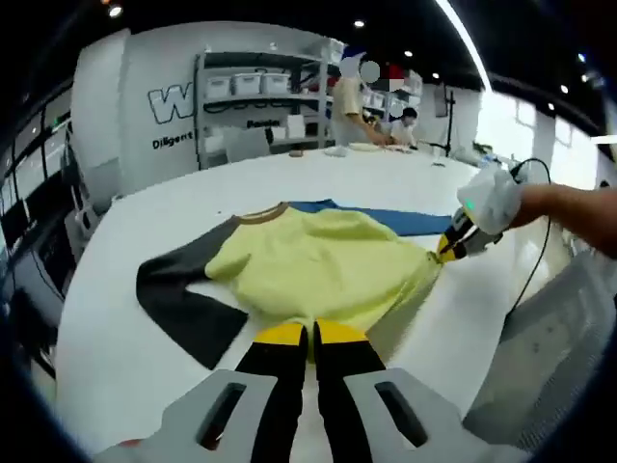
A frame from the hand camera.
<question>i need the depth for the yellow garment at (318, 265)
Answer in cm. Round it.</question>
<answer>Looks like 30 cm.</answer>
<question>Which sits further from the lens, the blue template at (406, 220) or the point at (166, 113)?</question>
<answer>My answer is the point at (166, 113).</answer>
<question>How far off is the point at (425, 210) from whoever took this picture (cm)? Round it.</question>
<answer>49 cm or so.</answer>
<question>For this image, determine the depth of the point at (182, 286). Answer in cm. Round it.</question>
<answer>Its depth is about 26 cm.</answer>
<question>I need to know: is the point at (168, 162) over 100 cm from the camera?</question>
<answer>Yes.</answer>
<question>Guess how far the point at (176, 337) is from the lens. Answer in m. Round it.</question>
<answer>About 0.19 m.</answer>
